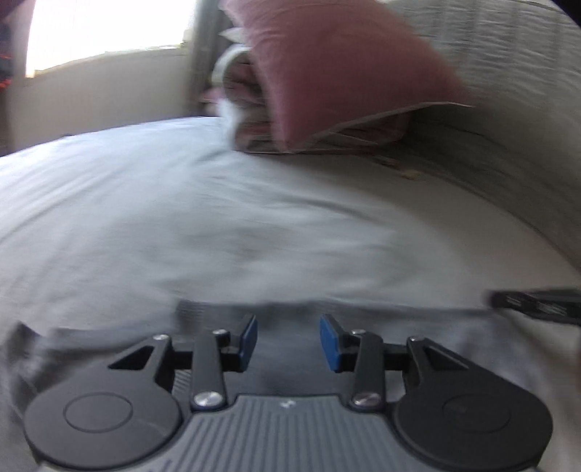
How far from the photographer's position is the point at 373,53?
1.183 ft

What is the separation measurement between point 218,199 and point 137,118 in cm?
189.8

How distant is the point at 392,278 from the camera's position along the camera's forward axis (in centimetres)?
25.2

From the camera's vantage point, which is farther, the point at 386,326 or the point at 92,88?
the point at 92,88

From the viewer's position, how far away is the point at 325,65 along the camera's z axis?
1.261 feet

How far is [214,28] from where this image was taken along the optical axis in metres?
1.351

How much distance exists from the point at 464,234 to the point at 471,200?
0.584ft

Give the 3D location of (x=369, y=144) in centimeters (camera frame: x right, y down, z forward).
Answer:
(21.1, -28.9, 63.9)

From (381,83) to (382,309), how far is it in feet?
1.285

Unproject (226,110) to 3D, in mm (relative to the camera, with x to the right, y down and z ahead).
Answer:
(-188, -448, 731)

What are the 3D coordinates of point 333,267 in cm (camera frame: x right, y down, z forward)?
(4.4, 1.0, 25.7)

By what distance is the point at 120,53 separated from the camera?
51.21 inches

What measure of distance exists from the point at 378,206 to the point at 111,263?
0.357m

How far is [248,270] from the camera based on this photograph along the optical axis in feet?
0.792

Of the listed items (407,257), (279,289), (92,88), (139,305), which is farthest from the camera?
(92,88)

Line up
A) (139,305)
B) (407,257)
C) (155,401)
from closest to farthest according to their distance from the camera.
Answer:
(155,401), (139,305), (407,257)

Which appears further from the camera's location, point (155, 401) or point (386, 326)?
point (386, 326)

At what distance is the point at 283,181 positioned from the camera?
433 mm

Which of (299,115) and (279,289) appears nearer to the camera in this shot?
(279,289)

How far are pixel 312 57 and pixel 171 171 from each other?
326 millimetres

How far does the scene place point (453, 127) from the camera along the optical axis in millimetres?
545

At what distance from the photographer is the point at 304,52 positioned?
386 millimetres

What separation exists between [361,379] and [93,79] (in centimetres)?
235.5
